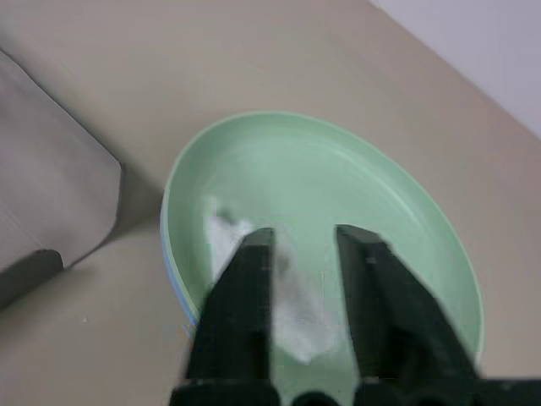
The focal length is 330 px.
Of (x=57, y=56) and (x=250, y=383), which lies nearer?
(x=250, y=383)

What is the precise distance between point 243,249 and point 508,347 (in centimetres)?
24.2

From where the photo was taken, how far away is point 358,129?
0.316 meters

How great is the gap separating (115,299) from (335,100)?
0.880ft

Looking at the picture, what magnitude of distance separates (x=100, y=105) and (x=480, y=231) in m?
0.325

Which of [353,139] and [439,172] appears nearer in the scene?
[353,139]

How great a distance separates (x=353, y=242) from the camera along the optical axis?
8.5 centimetres

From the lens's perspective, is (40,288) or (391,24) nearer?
(40,288)

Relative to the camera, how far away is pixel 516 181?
386mm

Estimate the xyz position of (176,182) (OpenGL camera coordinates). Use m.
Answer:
(-0.048, 0.011, -0.179)

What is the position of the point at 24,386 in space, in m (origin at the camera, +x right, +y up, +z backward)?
(-0.090, -0.068, -0.122)

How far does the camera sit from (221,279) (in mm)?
72

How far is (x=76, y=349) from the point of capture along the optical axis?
13.5 cm

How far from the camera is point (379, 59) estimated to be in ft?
1.420

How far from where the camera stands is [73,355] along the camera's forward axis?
133 mm

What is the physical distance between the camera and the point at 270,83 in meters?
0.302

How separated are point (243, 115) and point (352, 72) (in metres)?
0.218
